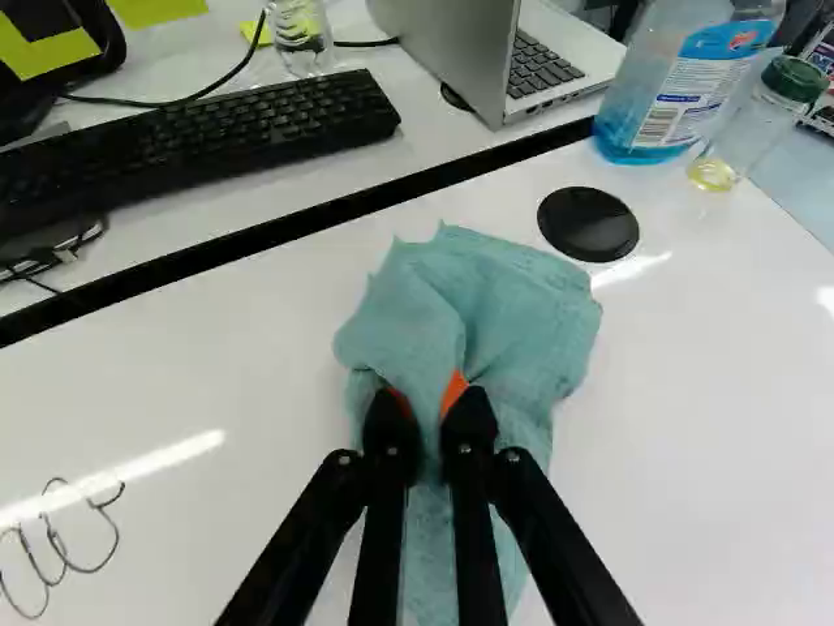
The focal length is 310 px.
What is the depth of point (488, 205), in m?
0.30
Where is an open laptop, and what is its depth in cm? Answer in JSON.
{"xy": [476, 54], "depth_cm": 29.5}
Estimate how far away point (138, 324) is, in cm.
24.3
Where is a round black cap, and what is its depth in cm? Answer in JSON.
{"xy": [588, 224], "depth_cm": 28.4}
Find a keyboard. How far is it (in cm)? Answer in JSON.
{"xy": [196, 150], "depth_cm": 28.1}
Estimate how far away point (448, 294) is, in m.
0.17
